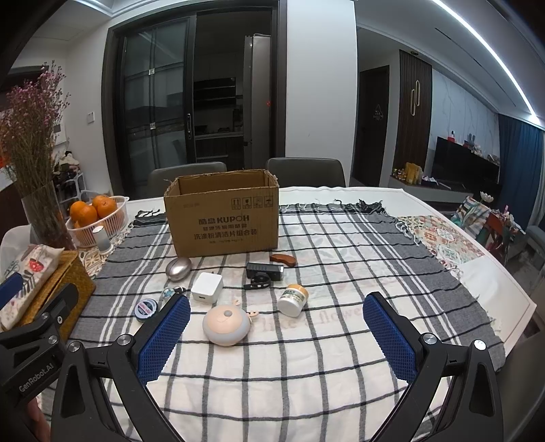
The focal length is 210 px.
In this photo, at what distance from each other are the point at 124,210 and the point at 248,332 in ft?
1.91

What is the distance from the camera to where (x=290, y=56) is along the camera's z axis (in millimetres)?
1146

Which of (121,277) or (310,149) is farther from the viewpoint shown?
(310,149)

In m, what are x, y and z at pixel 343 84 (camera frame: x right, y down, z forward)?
(0.540, -1.200, 1.297)

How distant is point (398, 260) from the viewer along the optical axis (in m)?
0.43

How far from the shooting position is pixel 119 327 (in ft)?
0.86

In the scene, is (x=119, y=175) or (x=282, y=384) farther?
(x=119, y=175)

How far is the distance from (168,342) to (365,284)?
378mm

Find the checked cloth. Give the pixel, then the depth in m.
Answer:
[340,258], 0.449 m

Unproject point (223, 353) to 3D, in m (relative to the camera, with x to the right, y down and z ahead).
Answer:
(-0.074, 0.169, 0.257)

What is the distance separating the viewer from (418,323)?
282 mm

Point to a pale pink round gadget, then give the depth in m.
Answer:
(226,324), 0.268 m

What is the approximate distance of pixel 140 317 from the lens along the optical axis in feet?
0.90

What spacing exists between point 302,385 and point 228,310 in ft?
0.50

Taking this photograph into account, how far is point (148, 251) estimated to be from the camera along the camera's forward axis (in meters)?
0.46

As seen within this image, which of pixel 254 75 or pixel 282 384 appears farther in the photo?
pixel 254 75

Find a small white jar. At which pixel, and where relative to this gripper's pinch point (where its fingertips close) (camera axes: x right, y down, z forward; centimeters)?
(292, 299), offset (2.4, 6.2, 17.5)

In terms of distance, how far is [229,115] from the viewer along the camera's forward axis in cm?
322.5

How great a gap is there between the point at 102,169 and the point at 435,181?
13.147ft

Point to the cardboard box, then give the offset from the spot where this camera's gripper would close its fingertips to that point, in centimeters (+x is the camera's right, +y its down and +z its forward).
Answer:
[221, 217], offset (-10.7, -7.0, 27.4)

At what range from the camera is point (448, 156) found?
2.24 meters
